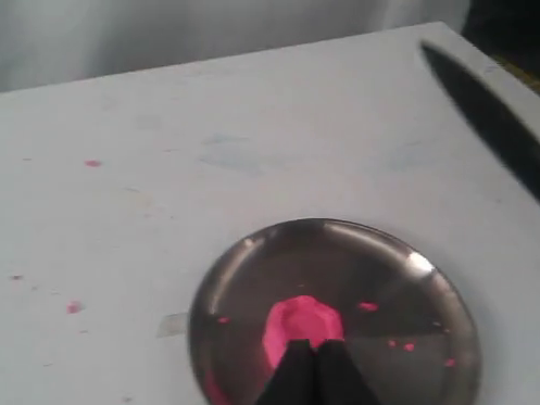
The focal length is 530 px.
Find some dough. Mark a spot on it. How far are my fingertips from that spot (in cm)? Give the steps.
Where the fingertips would meet: at (315, 378), depth ≈ 12.0 cm
Dough: at (304, 320), depth ≈ 44.6 cm
Ahead = object depth − fingertip depth = 44.6 − 12.0 = 32.6 cm
Right of the fingertips ≈ -0.5 cm
Down from the fingertips ≈ 3.9 cm
Distance = √(ahead² + right² + down²) = √(32.6² + (-0.5)² + 3.9²) = 32.8 cm
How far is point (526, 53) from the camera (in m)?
2.410
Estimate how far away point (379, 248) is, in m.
0.542
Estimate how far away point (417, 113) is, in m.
0.746
